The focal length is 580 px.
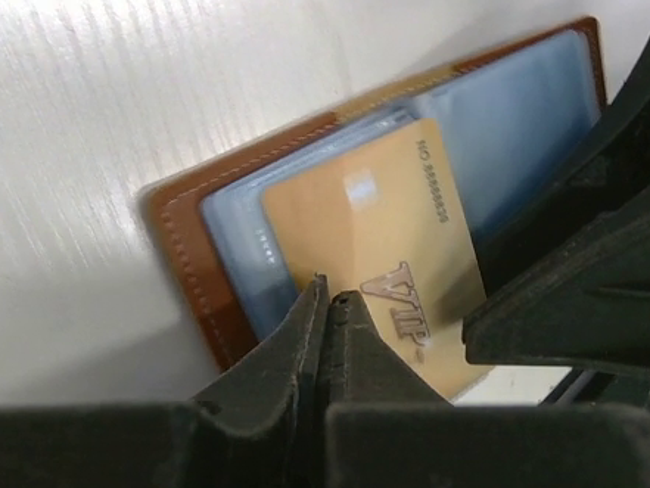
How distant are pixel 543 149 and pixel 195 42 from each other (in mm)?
112

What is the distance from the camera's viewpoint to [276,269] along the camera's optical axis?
0.476 feet

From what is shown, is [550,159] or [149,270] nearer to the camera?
[149,270]

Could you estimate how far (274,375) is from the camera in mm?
89

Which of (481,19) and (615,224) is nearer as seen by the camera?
(615,224)

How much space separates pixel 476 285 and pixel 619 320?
41mm

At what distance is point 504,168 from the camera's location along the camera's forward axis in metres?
0.18

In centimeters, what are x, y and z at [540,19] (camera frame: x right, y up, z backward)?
(8.1, 8.5, -21.1)

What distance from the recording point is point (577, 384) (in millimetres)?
281

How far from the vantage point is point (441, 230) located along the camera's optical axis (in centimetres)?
16.3

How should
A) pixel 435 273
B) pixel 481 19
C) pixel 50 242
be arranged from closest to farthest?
pixel 50 242, pixel 435 273, pixel 481 19

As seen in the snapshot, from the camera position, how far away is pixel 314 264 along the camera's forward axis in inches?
5.89

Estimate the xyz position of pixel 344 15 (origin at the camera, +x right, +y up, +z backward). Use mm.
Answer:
(5, 63, -158)

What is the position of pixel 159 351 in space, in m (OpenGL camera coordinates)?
(-0.039, -0.026, -0.141)

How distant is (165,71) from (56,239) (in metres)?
0.04

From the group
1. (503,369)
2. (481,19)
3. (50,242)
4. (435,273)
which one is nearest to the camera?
(50,242)

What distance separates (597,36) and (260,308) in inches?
7.26

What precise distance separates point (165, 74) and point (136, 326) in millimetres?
58

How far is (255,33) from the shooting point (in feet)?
0.47

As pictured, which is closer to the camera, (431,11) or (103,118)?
(103,118)

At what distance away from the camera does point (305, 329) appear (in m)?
0.11

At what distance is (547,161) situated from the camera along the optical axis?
0.18 m

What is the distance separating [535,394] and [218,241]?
17.3cm
